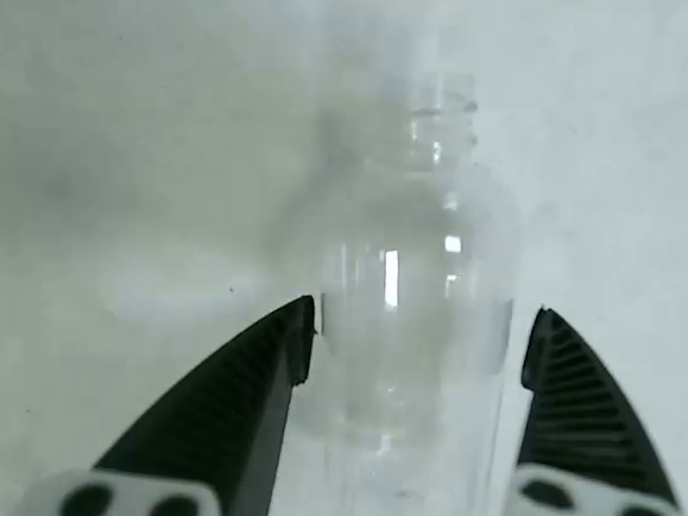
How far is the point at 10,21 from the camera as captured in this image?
0.130 m

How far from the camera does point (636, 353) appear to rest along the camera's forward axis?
15.7 cm

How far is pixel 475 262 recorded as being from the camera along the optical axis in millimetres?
145

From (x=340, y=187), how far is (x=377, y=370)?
0.054 meters

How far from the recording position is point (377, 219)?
14.3 cm

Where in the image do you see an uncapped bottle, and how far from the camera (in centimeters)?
[411,262], 14.4 centimeters

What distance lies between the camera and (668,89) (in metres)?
0.135

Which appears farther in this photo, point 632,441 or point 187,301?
point 187,301

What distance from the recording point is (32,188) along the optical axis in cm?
14.3

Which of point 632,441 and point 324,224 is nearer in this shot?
point 632,441

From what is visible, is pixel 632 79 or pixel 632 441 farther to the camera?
pixel 632 79

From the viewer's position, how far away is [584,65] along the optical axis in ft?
0.435

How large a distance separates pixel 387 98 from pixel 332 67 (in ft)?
0.052

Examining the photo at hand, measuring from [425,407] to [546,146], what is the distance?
0.264 feet

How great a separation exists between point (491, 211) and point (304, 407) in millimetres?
79

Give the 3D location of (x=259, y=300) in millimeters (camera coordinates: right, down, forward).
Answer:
(-24, 12, 152)

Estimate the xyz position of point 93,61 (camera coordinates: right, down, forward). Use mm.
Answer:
(-61, -48, 132)

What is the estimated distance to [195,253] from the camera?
14.8 cm
